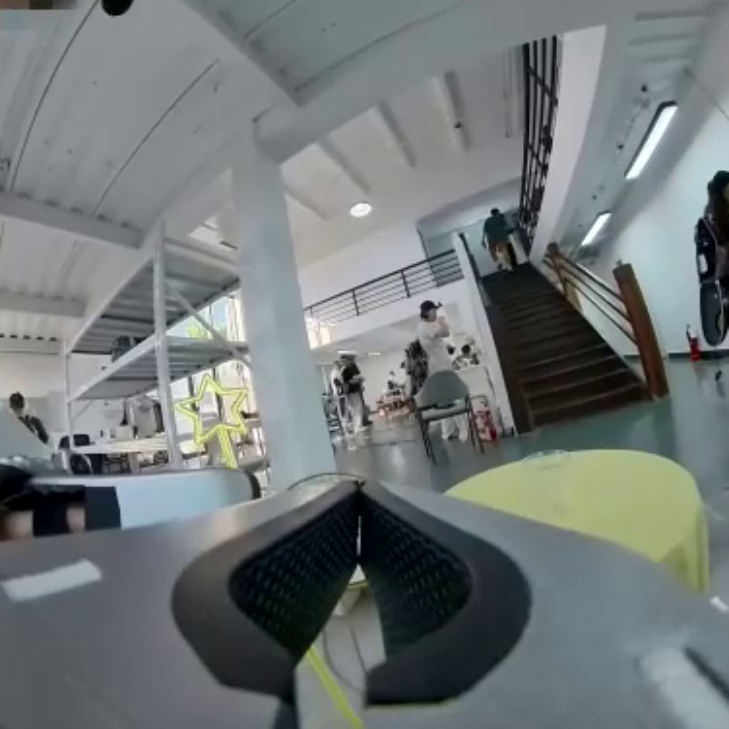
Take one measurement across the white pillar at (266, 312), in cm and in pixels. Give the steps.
Real size ≈ 29.4 cm
Opposite edges: (243, 316), (301, 307)
Size in the image = √((301 − 243)² + (316 − 307)²) = 59 px
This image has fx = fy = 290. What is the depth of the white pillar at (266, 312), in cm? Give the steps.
Depth = focal length × real size / size in the image = 290 × 29.4 / 59 = 144.5 cm
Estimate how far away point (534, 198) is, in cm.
440.4
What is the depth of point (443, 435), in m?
3.35
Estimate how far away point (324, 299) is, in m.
8.39
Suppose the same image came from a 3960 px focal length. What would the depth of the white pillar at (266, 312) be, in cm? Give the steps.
Depth = focal length × real size / size in the image = 3960 × 29.4 / 59 = 1973.3 cm
